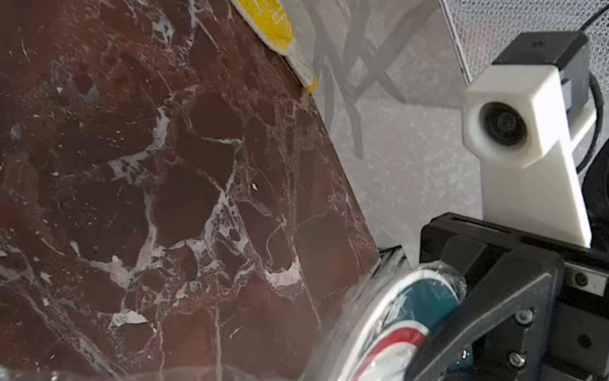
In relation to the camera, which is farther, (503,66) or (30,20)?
(30,20)

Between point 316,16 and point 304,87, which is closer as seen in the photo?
point 304,87

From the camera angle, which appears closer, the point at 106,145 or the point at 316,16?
the point at 106,145

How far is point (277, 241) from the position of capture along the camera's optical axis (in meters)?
0.51

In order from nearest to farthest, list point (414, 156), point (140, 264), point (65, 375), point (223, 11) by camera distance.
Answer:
point (65, 375) < point (140, 264) < point (223, 11) < point (414, 156)

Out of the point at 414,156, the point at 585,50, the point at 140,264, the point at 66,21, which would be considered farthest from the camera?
the point at 414,156

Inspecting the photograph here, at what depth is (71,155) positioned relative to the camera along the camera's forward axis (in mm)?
353

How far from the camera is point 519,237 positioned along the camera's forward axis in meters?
0.22

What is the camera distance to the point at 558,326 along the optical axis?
0.21m

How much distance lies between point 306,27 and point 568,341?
0.59 m

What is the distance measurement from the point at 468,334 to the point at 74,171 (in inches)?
11.51

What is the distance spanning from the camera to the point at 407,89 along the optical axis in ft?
2.24

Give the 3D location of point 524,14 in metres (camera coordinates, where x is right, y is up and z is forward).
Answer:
(0.252, 0.182, 0.565)

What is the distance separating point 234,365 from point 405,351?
0.880 ft

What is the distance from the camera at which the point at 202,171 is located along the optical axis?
45.2 cm

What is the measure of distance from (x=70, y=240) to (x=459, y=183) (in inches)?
20.74

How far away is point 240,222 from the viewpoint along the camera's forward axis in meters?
0.47

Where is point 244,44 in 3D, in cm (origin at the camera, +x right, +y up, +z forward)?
(-6.6, 14.9, 57.2)

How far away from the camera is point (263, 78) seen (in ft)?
1.92

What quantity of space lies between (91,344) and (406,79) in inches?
20.48

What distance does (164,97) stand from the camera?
44.7 centimetres

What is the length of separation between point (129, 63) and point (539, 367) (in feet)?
1.24

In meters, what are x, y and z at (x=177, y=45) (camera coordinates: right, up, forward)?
(-0.118, 0.124, 0.482)
